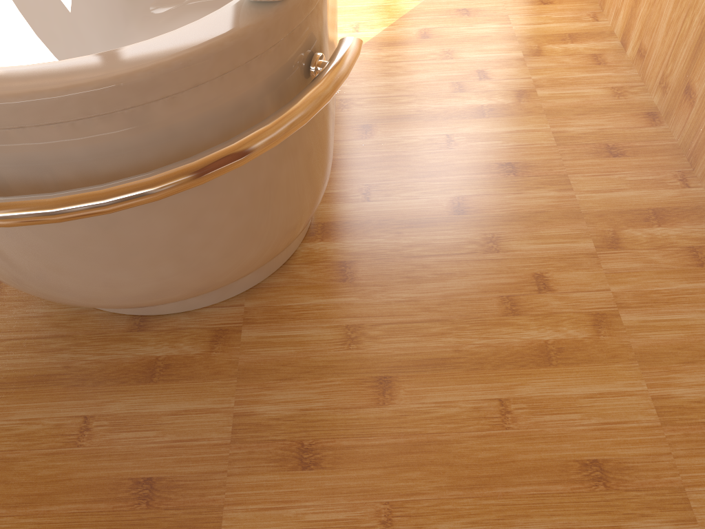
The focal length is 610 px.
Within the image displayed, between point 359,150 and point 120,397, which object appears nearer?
point 120,397

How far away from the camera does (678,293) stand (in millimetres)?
1375

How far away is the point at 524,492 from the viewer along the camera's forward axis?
1106 mm

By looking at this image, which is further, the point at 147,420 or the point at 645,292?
the point at 645,292

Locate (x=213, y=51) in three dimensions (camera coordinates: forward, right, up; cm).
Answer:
(81, -18, 28)

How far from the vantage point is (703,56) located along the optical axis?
156cm

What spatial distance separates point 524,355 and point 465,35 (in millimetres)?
1261

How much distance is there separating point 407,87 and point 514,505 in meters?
1.28

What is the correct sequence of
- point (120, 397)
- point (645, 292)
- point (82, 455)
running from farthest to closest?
1. point (645, 292)
2. point (120, 397)
3. point (82, 455)

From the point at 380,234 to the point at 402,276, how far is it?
142 mm

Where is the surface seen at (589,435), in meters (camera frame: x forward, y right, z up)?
(1.17, 0.45, -0.33)

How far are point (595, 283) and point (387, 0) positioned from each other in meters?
1.40

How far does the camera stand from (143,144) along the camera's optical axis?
85 cm

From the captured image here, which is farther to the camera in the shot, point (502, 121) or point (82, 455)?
point (502, 121)

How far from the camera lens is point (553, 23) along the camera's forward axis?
83.3 inches

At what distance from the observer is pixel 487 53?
79.2 inches

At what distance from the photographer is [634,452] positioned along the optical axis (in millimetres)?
1146

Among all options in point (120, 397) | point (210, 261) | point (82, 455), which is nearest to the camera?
point (210, 261)

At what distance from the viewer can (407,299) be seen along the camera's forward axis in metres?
1.39

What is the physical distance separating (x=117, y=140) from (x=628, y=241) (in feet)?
3.89

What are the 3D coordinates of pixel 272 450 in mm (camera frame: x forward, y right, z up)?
(1171, -154, -356)

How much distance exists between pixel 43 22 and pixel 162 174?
3.54ft

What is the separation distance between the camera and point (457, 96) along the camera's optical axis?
6.13 feet
